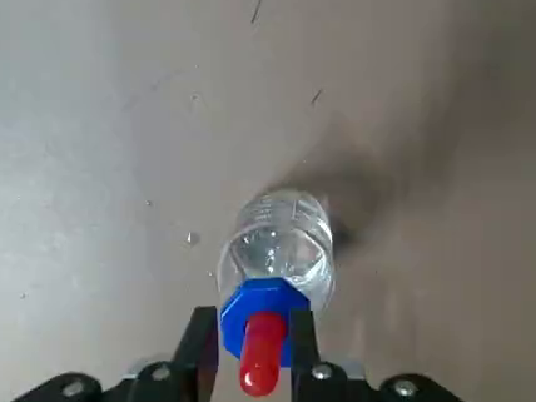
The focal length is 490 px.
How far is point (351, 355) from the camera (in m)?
0.30
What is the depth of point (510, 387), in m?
0.30
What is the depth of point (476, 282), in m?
0.29
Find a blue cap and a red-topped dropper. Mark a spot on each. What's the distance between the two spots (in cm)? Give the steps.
Blue cap: at (271, 294), depth ≈ 18.2 cm
Red-topped dropper: at (264, 332), depth ≈ 17.0 cm
Gap in the image plane ≈ 1.0 cm
Depth gap = 18.2 − 17.0 = 1.2 cm
Total distance = √(gap in the image plane² + depth gap²) = √(1.0² + 1.2²) = 1.6 cm
